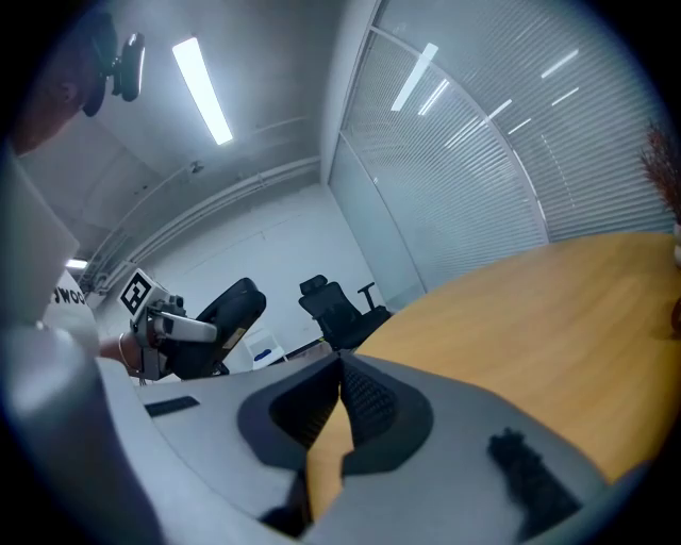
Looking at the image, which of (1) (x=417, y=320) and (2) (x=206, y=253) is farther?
(2) (x=206, y=253)

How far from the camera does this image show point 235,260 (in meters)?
2.413

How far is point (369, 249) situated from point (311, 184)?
1726 mm

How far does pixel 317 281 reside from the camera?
191.8cm

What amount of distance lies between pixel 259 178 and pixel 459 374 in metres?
2.810

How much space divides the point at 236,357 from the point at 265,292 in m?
1.226

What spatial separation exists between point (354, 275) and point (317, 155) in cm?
207.2

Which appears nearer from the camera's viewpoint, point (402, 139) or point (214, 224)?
point (402, 139)

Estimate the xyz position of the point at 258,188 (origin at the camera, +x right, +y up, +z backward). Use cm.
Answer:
(-136.7, 134.5, -222.9)

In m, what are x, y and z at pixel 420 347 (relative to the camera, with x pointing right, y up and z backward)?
(0.183, -0.176, -0.339)

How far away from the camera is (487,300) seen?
0.346 m

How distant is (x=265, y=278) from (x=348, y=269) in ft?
4.510

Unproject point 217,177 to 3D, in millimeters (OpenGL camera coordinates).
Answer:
(-2120, 1614, -2063)

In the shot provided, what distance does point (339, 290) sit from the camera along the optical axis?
74.47 inches

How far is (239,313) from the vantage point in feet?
0.631

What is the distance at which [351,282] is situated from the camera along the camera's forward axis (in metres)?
2.628

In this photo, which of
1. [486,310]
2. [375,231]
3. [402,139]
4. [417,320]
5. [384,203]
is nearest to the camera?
[486,310]

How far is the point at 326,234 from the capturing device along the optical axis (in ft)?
8.736

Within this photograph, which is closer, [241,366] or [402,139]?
[402,139]

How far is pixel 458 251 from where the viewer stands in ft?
3.145

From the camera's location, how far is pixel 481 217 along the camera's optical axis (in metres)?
0.706

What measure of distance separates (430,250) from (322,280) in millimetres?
1234

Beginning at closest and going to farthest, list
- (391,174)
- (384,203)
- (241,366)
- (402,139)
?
(402,139) → (391,174) → (384,203) → (241,366)
